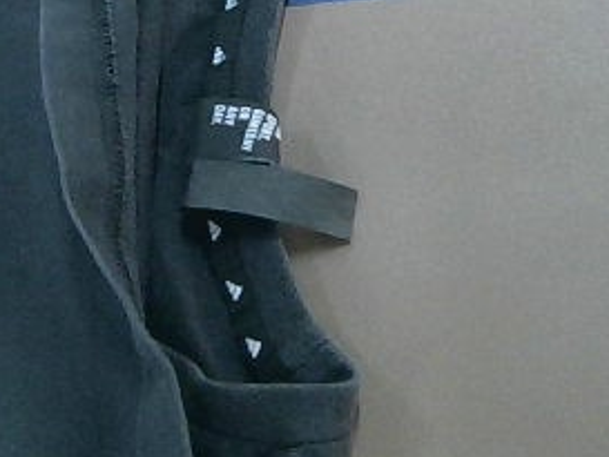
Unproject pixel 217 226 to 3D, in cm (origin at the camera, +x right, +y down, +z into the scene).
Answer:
(-2.6, -0.1, 31.3)

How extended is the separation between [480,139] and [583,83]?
0.034 meters

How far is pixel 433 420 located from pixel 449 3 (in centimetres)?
12.8

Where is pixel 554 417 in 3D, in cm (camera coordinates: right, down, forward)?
(6.6, 5.0, 27.3)

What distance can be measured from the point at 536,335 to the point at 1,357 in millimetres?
158

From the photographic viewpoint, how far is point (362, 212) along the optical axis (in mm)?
305

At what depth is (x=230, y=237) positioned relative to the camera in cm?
31.0

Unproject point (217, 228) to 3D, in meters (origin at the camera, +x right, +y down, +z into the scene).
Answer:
(-0.026, 0.000, 0.312)

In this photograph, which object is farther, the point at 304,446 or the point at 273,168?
the point at 273,168

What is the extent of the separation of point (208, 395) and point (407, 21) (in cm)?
12.9

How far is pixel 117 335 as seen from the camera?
30.8cm

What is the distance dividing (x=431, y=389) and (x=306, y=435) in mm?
36

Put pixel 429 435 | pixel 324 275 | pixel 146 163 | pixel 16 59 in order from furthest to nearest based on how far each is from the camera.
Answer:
pixel 16 59
pixel 146 163
pixel 324 275
pixel 429 435

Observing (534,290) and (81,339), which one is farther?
(81,339)

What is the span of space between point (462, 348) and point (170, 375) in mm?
81

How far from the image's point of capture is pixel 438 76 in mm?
311

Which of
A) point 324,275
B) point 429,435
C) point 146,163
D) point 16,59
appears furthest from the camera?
point 16,59

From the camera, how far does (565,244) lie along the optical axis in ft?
0.937

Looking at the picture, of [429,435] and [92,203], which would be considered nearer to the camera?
[429,435]

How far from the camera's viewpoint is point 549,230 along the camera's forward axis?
0.288 metres

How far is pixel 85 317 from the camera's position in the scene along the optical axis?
1.031 feet

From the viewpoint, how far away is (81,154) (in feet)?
1.055

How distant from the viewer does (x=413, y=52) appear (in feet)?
1.035
